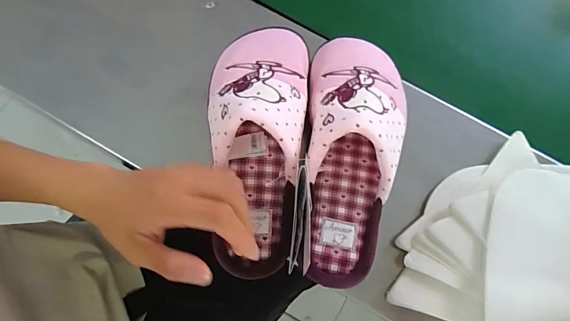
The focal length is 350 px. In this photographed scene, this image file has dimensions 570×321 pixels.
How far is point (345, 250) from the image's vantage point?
0.336 m

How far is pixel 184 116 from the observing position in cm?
37.6

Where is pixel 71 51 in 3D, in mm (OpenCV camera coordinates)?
(-243, -123, 385)

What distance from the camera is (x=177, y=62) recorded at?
0.390 meters

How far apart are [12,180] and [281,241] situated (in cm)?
25.7

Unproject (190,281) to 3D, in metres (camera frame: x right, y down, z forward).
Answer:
(-0.069, 0.087, 0.249)

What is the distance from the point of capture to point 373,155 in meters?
0.369

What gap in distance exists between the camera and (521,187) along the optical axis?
375mm

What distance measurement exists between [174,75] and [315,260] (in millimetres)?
248

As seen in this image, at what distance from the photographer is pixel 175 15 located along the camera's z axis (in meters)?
0.409

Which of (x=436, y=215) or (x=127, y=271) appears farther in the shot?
(x=127, y=271)

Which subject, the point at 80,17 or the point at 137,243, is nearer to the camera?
the point at 137,243

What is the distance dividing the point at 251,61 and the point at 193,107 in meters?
0.080

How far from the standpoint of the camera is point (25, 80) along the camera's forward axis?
0.370 m

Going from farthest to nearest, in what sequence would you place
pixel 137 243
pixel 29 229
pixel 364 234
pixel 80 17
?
1. pixel 29 229
2. pixel 80 17
3. pixel 364 234
4. pixel 137 243

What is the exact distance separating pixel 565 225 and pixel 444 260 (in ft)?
0.396

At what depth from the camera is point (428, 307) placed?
1.153 ft

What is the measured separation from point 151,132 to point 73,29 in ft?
0.506

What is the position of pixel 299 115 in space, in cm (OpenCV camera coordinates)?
(1.3, -4.2, 33.6)

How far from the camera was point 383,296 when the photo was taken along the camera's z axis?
1.165 ft

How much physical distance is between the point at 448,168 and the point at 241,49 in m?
0.256

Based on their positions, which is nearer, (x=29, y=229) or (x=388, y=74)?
(x=388, y=74)

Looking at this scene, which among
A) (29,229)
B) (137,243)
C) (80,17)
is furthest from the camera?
(29,229)
